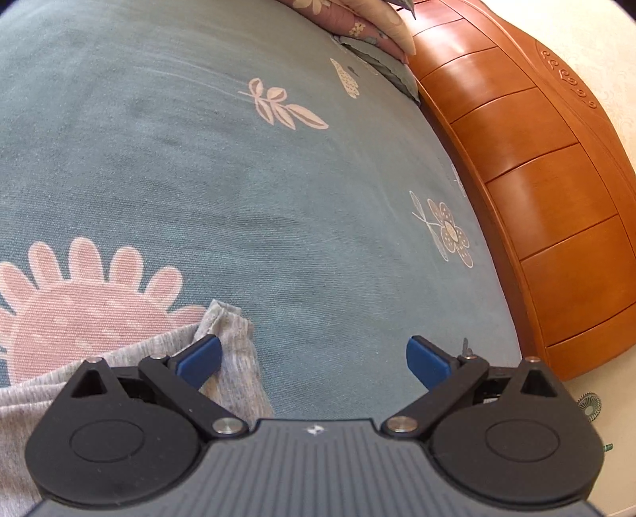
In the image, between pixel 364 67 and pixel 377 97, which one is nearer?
pixel 377 97

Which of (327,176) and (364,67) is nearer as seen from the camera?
(327,176)

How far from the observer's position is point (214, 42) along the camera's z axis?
0.27 metres

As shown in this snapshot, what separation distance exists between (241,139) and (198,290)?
14.3cm

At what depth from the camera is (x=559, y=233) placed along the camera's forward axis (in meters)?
0.60

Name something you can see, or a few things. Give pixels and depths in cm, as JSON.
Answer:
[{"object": "grey garment", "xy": [235, 358], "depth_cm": 14.1}, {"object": "teal bedspread", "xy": [247, 191], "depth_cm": 21.8}, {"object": "wooden headboard", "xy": [557, 223], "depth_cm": 60.6}]

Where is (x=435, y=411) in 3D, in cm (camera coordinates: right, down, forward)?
(3.0, 3.6, 6.3)

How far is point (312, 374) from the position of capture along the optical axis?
0.19m

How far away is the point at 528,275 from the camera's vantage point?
0.66 meters

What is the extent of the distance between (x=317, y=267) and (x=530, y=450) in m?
0.20

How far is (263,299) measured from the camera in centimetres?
19.2

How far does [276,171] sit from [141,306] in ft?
0.54

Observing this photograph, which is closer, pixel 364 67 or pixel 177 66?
pixel 177 66

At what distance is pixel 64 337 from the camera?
0.10 m

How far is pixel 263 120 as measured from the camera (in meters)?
0.27

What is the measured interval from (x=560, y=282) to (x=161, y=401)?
0.87 metres

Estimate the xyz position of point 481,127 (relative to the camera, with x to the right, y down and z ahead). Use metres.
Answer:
(0.535, -0.455, 0.763)

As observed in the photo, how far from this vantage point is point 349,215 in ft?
0.97
